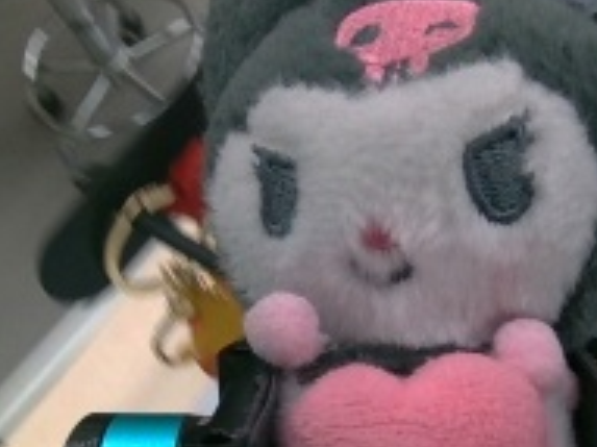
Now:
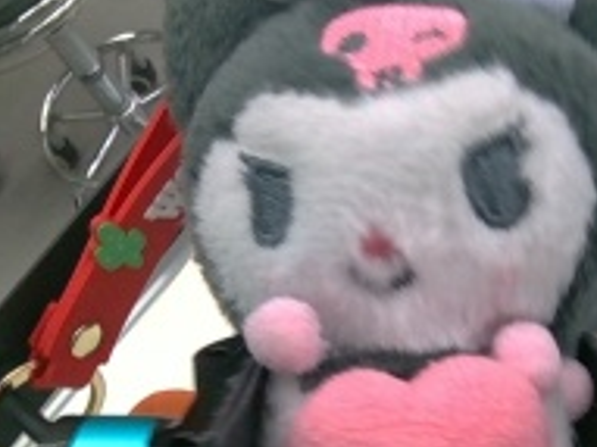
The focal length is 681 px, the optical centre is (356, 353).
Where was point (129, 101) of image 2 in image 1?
[120, 54]
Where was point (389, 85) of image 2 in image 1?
moved
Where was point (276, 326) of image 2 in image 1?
moved
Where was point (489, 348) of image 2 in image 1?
moved
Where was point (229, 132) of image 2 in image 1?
moved
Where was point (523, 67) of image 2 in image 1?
moved
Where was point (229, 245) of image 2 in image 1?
moved
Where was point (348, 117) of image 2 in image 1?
moved
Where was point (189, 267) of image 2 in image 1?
hidden
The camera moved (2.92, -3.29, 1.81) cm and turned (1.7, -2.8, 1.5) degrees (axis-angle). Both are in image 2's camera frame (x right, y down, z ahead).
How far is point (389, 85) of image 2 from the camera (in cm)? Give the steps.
Match in image 1: it moved, so can't triangulate
Depth: about 6.7 cm
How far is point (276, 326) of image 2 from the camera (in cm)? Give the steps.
Match in image 1: it moved, so can't triangulate
Depth: about 7.1 cm
